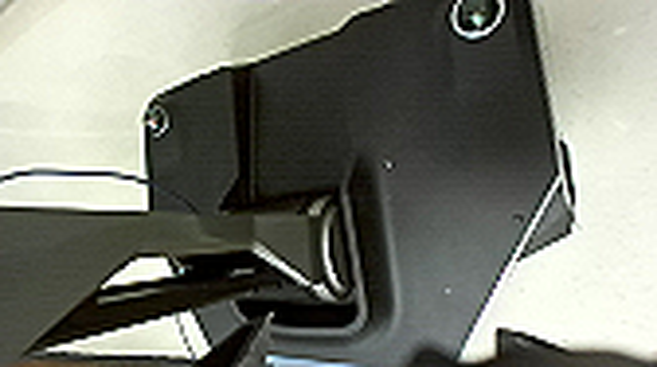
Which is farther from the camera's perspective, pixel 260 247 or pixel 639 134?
pixel 639 134

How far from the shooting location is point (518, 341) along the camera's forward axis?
0.108 metres

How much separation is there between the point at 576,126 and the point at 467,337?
42.0 centimetres

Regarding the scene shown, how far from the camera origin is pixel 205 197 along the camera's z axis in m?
0.584

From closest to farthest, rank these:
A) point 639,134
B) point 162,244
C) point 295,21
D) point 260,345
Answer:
point 260,345 → point 162,244 → point 639,134 → point 295,21

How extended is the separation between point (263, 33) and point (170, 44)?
0.314 meters

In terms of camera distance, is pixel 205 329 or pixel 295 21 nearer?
pixel 205 329

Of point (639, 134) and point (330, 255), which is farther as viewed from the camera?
point (639, 134)

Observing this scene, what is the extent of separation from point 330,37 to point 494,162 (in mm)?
303

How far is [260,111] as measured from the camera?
58.7cm

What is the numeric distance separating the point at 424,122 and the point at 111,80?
107.1 cm

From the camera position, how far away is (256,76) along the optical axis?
1.967 ft

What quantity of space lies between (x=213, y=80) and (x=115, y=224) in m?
0.435

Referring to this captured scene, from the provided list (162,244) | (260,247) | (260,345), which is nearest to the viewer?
(260,345)

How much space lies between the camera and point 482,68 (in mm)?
393

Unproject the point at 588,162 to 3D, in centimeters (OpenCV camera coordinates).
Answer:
(43.1, -3.6, 58.4)

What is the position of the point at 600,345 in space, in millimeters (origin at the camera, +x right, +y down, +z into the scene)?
(465, 278, 603)

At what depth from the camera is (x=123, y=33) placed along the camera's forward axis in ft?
3.459

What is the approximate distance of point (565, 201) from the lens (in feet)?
1.207

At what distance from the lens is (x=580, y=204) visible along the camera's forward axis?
1.959 ft

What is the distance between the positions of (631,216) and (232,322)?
659 millimetres

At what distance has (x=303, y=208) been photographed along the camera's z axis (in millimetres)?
415

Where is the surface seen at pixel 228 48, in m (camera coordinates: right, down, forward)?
(-0.248, -0.339, 0.883)
